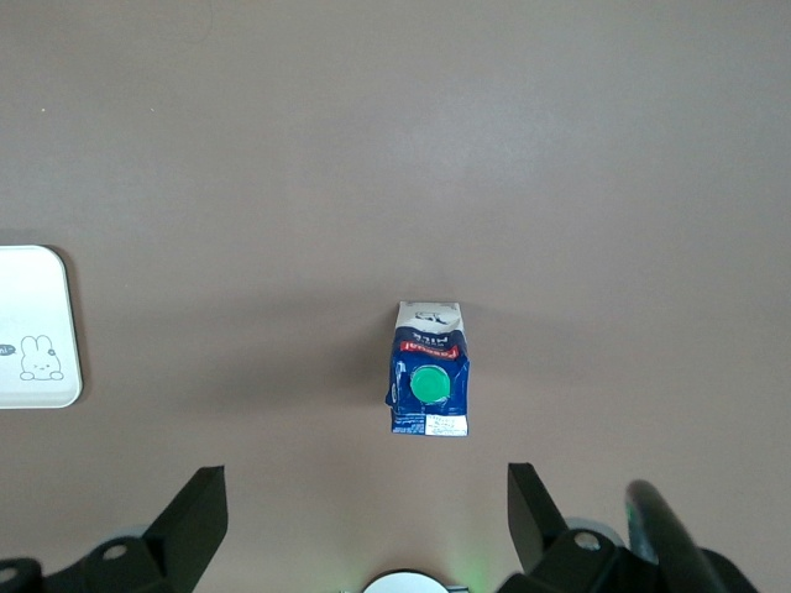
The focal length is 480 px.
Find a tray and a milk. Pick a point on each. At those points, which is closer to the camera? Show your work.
Tray: at (30, 308), depth: about 62.1 cm
Milk: at (429, 372), depth: about 43.3 cm
Depths: 43.3 < 62.1
Closer to the camera: milk
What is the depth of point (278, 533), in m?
0.672
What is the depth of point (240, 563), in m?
0.684
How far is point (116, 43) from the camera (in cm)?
56.2
